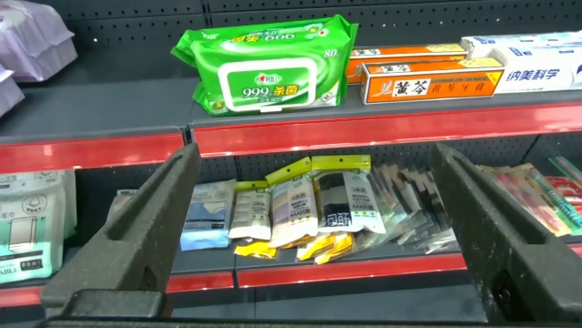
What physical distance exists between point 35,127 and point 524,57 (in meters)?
0.669

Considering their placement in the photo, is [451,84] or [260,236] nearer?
[451,84]

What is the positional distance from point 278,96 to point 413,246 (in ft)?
1.765

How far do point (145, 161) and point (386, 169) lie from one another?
0.631 meters

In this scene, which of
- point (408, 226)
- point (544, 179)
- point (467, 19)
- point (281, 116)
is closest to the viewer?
point (281, 116)

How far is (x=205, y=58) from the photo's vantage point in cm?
33.4

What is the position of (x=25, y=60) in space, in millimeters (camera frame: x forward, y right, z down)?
(454, -399, -155)

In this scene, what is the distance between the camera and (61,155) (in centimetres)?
39.6

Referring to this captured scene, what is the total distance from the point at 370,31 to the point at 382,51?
0.189m

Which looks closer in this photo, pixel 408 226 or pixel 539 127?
pixel 539 127

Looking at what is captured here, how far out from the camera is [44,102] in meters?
0.455

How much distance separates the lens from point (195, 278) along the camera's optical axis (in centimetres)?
69.9

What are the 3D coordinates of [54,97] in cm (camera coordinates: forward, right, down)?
(46.6, -36.6, -10.3)

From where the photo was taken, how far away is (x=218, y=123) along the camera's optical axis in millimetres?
391

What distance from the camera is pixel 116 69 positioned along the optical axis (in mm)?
529

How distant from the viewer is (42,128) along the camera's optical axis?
405 millimetres

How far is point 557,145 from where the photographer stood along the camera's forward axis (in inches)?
36.76
